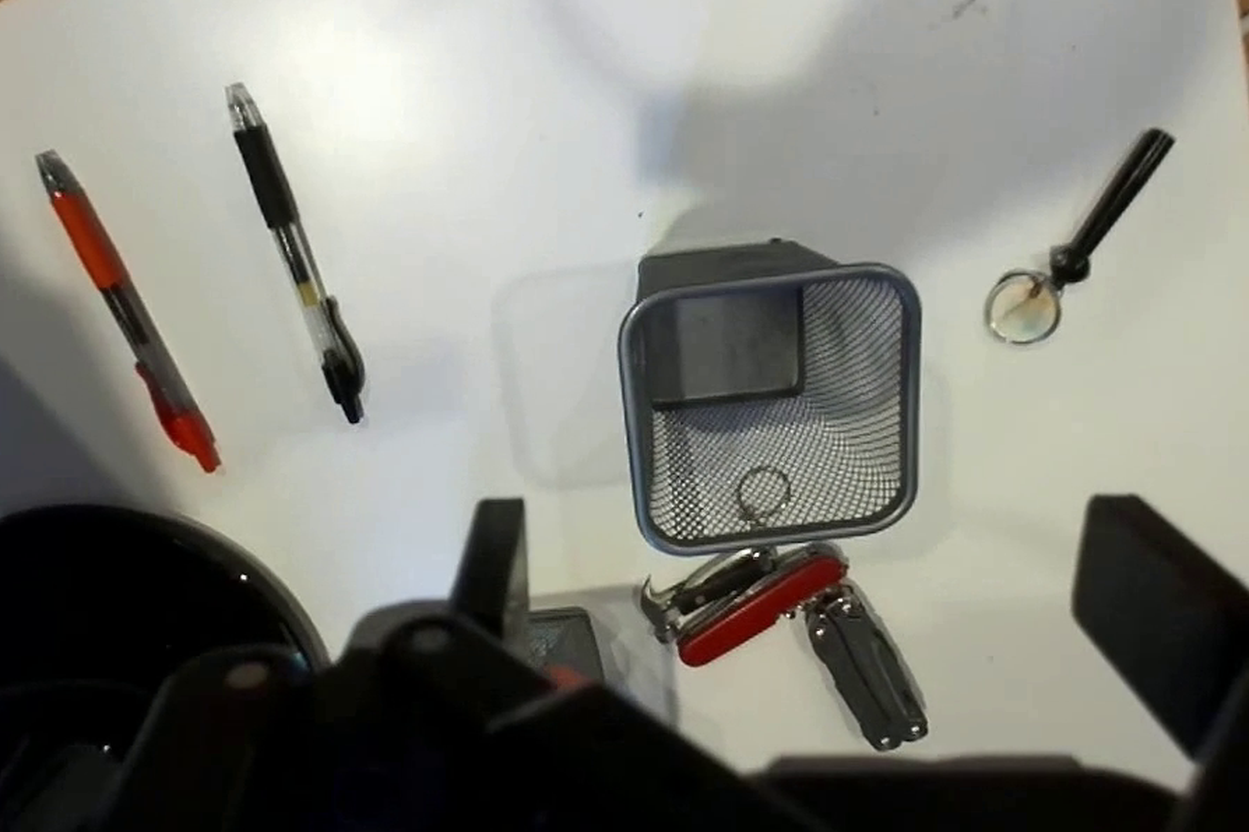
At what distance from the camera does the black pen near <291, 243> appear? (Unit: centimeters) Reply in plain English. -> The distance between the lens and the black pen near <291, 243> is 41.2 centimeters.
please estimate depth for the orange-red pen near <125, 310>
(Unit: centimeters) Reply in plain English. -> From where the picture was taken, the orange-red pen near <125, 310> is about 41.9 centimeters away.
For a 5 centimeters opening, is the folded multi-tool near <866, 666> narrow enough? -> Yes
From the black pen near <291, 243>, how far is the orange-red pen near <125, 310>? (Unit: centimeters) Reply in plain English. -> Taking depth into account, the black pen near <291, 243> and the orange-red pen near <125, 310> are 7.5 centimeters apart.
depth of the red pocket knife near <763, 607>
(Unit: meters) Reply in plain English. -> The depth of the red pocket knife near <763, 607> is 0.476 meters.
